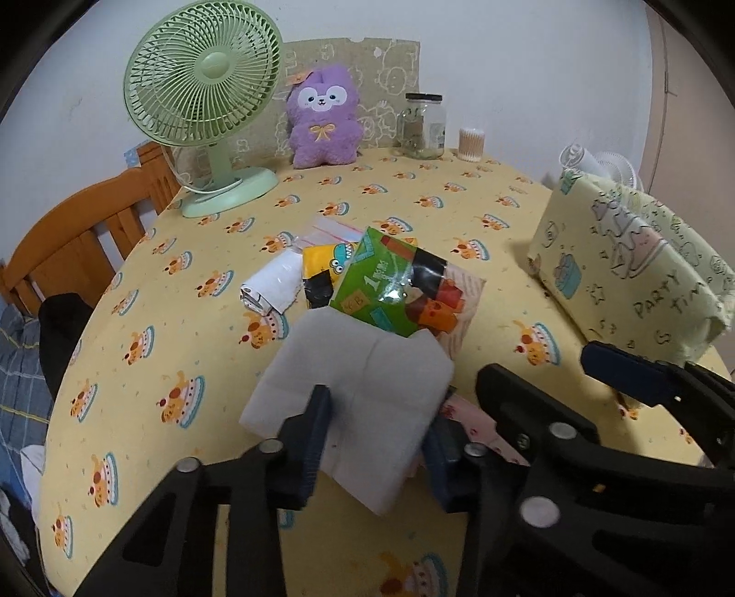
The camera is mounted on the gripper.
the depth at the yellow-and-black pouch located at (x=321, y=271)?
17.0 cm
camera to point (x=391, y=552) distance pls
9.2 cm
The green packet located at (x=391, y=289) or point (x=366, y=467): which one is nearer the camera?
point (x=366, y=467)
